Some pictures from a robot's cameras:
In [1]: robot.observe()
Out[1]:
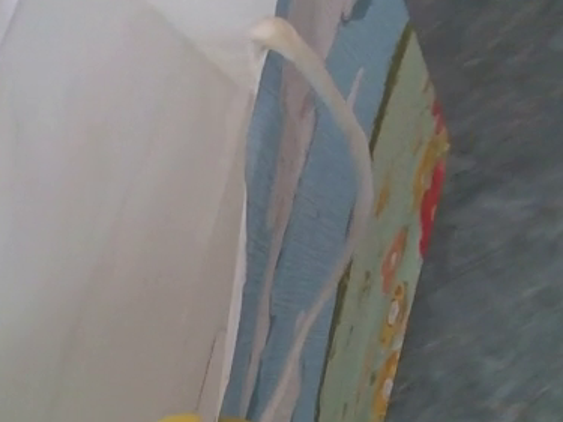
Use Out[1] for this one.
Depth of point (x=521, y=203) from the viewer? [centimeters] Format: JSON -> {"result_cm": 41.4}
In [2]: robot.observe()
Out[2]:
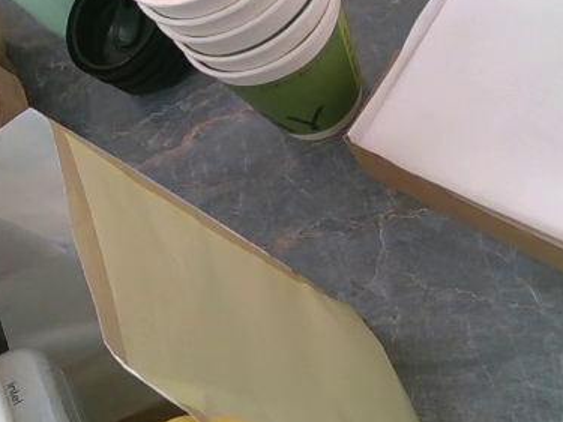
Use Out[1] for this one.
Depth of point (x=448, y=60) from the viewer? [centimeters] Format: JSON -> {"result_cm": 45.7}
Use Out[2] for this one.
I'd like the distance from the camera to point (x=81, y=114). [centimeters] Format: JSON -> {"result_cm": 47.6}
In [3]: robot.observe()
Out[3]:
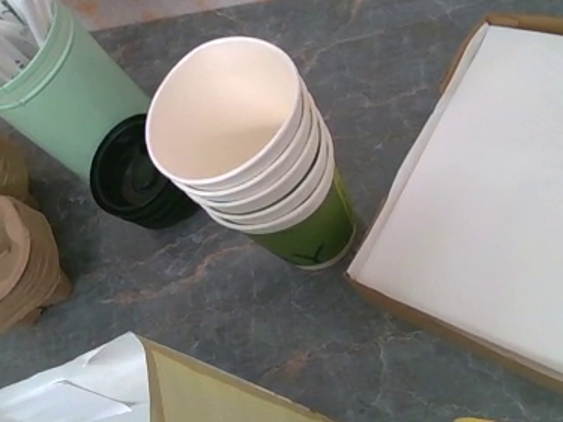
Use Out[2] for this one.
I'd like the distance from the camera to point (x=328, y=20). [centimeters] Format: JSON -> {"result_cm": 28.9}
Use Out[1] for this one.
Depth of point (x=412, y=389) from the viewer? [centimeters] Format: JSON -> {"result_cm": 39.9}
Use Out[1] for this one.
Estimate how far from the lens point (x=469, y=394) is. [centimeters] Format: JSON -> {"result_cm": 38.9}
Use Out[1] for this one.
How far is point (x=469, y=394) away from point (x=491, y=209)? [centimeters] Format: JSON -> {"result_cm": 12.4}
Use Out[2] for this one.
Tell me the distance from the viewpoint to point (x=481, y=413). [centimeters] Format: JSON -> {"result_cm": 31.1}
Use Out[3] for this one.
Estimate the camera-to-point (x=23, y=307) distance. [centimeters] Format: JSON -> {"result_cm": 45.4}
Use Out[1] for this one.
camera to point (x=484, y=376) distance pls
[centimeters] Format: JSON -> {"result_cm": 39.0}
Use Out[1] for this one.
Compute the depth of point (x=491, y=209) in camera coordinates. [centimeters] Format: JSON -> {"result_cm": 41.8}
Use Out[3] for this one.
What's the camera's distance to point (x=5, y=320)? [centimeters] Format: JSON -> {"result_cm": 45.3}
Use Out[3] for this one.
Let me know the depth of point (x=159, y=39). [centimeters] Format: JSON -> {"result_cm": 61.6}
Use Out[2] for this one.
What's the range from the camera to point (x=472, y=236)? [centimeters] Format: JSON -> {"result_cm": 33.9}
